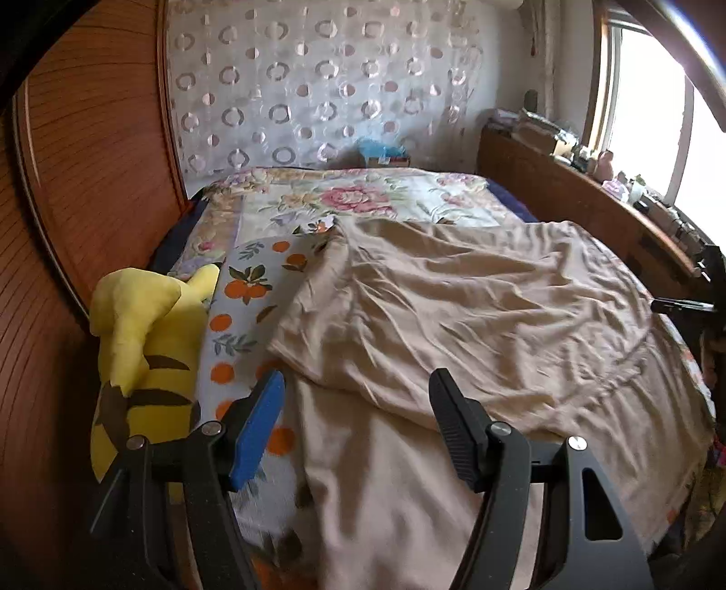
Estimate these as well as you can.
Along the viewing direction, how far away is the spot at pixel (351, 201)?
Answer: 100.8 centimeters
does the yellow plush toy located at (141, 345) exceed 10 centimeters in distance from the camera
Answer: yes
I need to know: is the beige garment located at (477, 318) nearer the camera than the floral quilt located at (363, 200) is?
Answer: yes
